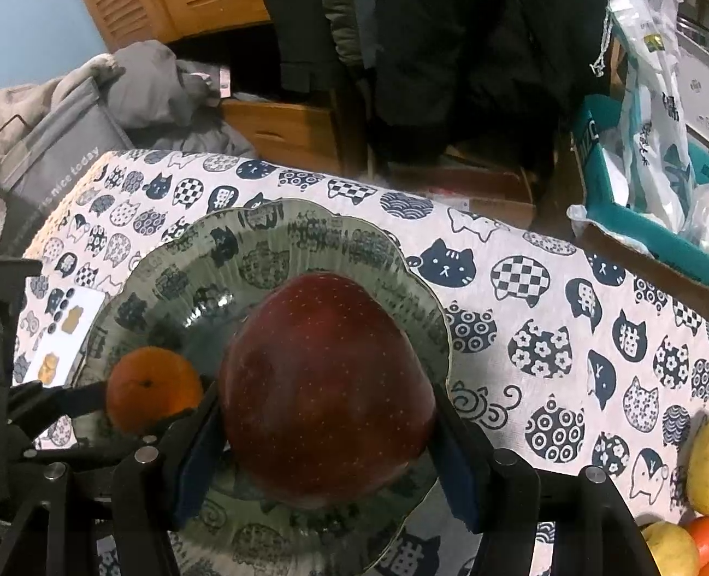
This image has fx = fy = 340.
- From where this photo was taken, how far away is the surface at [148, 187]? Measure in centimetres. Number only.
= 32.2
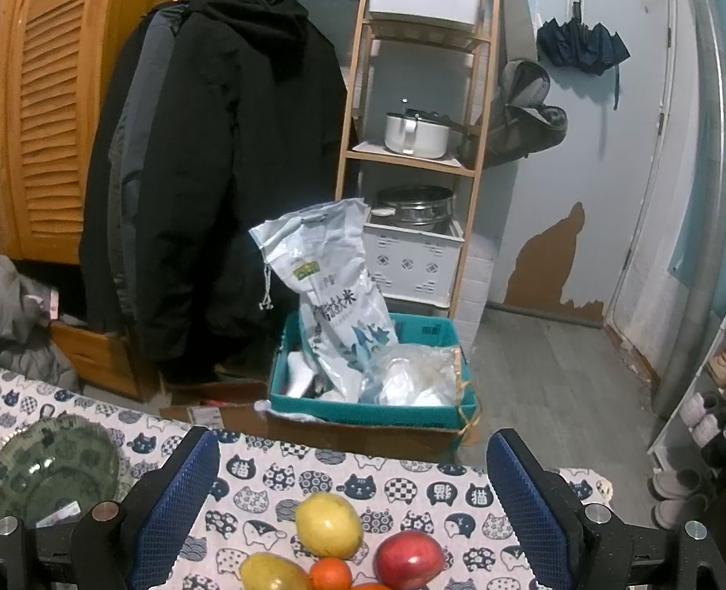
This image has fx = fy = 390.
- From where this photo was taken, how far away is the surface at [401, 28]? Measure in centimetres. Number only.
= 73.5
